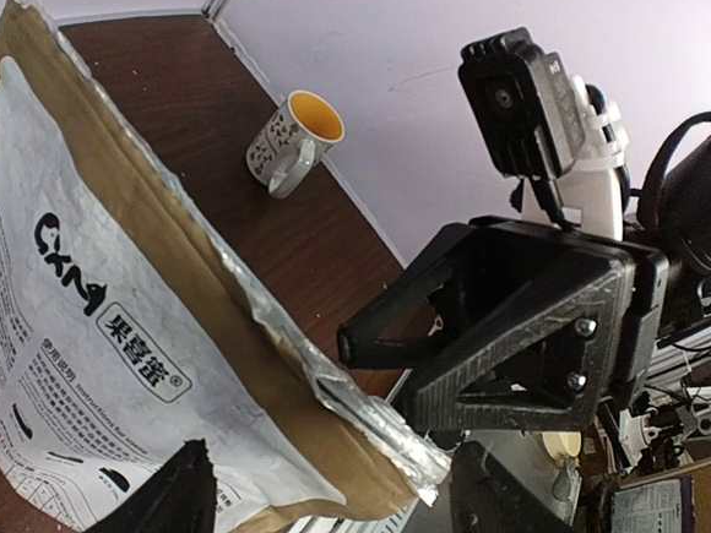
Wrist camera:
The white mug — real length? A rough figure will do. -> It comes to about 0.14 m.
